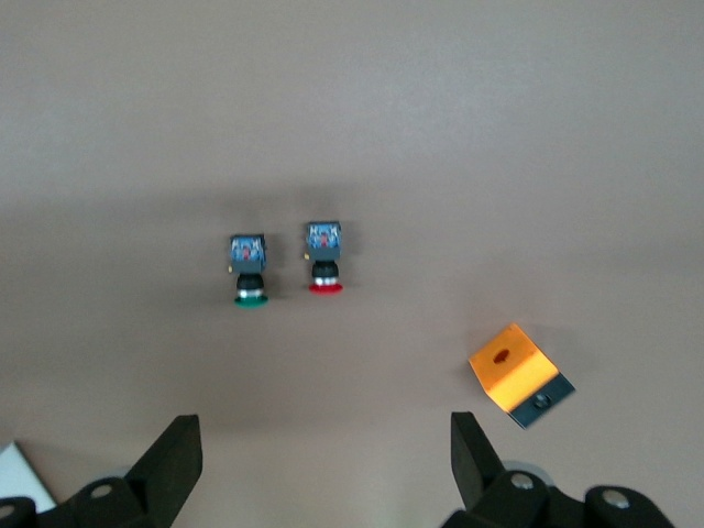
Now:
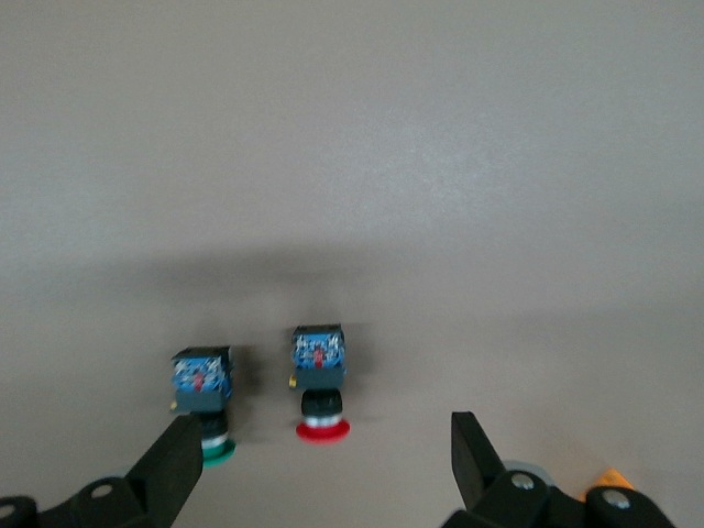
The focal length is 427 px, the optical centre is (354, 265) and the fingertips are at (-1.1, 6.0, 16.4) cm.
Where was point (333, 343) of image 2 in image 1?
[334, 231]
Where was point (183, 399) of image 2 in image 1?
[236, 265]
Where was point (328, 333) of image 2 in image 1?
[330, 225]
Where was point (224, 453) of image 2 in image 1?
[261, 300]
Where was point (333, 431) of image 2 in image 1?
[332, 288]
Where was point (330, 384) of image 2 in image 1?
[331, 258]
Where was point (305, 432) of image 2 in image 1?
[313, 287]
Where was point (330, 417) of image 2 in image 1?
[330, 278]
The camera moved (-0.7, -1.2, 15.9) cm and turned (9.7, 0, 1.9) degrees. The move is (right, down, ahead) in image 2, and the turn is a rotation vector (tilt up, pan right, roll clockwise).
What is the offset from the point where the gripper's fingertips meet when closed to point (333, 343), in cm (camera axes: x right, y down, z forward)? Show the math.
Match in image 1: (334, 231)
Lens distortion: small
Corrected for the turn = (334, 231) rotated by (-9.7, 0, -1.9) degrees = (334, 304)
Shift in y = 304 - 343 = -39 px
Pixels from centre = 304 - 265 = 39 px
Depth = (focal length * move down - pixels from centre * move ahead) / shift = (427 * (-1.2) - 39 * 15.9) / (-39) = (-512.4 - 620.1) / (-39) = -1132.5 / (-39) = 29.0 cm
Right of the camera = (x - centre x) * depth / focal length = (333 - 354) * 29.0 / 427 = -1.4 cm
Down from the camera = (y - centre y) * depth / focal length = (343 - 265) * 29.0 / 427 = 5.3 cm
Offset = (right, down, depth) - fingertips = (-1.4, 5.3, 29.0) - (-1.1, 6.0, 16.4) = (-0.3, -0.7, 12.6) cm
If I closed now, would that point be between the fingertips? no
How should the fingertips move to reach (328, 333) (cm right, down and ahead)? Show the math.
Match in image 1: (330, 225)
Lens distortion: small
Corrected for the turn = (330, 225) rotated by (-9.7, 0, -1.9) degrees = (330, 298)
Shift in y = 298 - 333 = -35 px
Pixels from centre = 298 - 265 = 33 px
Depth = (focal length * move down - pixels from centre * move ahead) / shift = (427 * (-1.2) - 33 * 15.9) / (-35) = (-512.4 - 524.7) / (-35) = -1037.1 / (-35) = 29.6 cm
Right of the camera = (x - centre x) * depth / focal length = (328 - 354) * 29.6 / 427 = -1.8 cm
Down from the camera = (y - centre y) * depth / focal length = (333 - 265) * 29.6 / 427 = 4.7 cm
Offset = (right, down, depth) - fingertips = (-1.8, 4.7, 29.6) - (-1.1, 6.0, 16.4) = (-0.7, -1.3, 13.2) cm
If I closed now, would that point be between the fingertips? no
